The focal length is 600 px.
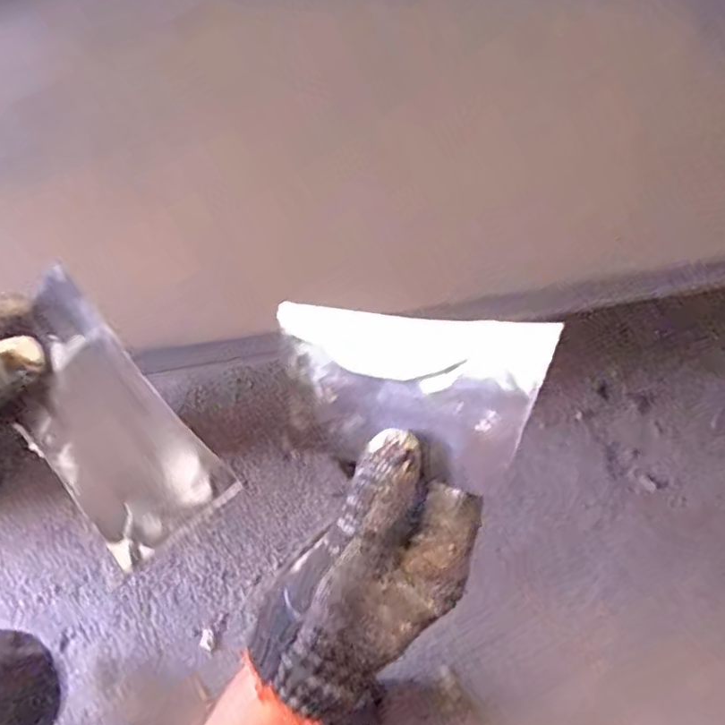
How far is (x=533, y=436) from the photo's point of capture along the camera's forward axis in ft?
4.250

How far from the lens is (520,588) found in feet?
3.812

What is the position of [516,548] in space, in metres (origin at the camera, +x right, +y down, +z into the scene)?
(0.309, 0.374, 1.217)

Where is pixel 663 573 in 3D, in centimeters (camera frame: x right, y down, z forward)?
(57.9, 40.5, 116.2)

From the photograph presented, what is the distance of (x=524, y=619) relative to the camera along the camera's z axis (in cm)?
114.8

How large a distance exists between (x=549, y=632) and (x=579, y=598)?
8.6cm

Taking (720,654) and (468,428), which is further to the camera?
(720,654)

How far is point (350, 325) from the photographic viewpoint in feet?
0.884

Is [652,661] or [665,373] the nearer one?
[652,661]

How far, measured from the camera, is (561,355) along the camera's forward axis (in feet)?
4.222

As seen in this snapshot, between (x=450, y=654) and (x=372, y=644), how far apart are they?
1.021 metres

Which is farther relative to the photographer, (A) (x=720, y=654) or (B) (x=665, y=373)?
(B) (x=665, y=373)

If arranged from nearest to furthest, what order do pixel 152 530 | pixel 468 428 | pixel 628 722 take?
pixel 468 428, pixel 152 530, pixel 628 722

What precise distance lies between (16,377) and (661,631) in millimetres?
1201

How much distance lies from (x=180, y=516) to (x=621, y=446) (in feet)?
3.801

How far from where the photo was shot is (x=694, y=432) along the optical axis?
122.3cm

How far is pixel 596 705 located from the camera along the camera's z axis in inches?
42.34

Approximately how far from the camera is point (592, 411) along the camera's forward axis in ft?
4.189

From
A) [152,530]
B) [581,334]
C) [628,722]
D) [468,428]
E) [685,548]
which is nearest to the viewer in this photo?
[468,428]

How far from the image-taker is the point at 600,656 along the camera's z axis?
3.608 feet

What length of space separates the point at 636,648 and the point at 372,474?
109.1 centimetres

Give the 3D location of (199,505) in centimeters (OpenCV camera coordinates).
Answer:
(-7.4, 6.4, 27.2)

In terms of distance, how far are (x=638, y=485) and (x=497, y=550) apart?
12.41 inches
